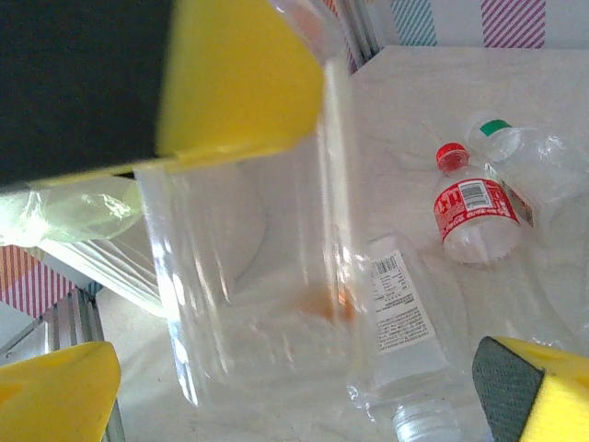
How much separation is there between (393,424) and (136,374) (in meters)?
0.306

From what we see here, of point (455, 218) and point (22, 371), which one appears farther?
point (455, 218)

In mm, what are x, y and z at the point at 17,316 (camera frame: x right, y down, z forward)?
(-459, 158, 602)

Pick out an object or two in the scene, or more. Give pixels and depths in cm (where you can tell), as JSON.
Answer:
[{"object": "clear bottle", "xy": [258, 276]}, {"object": "green-capped bottle", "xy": [529, 157], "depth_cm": 33.6}, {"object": "red-capped bottle", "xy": [471, 210], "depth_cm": 29.2}]

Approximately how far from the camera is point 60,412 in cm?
7.2

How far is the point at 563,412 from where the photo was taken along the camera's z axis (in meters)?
0.063

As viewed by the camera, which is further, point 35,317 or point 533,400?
point 35,317

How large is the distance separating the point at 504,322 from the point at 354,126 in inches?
14.53

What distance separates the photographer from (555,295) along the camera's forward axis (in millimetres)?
281

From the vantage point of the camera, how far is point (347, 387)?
0.299 metres

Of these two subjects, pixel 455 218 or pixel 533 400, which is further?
pixel 455 218

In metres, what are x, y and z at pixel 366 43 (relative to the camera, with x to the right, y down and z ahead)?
(0.157, -0.365, 0.736)

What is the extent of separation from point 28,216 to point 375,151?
40.3 centimetres

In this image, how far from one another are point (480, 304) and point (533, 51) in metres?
0.396

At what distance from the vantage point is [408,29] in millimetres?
648

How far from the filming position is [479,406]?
0.839 feet

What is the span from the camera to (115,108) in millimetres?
58

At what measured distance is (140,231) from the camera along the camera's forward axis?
0.343 meters
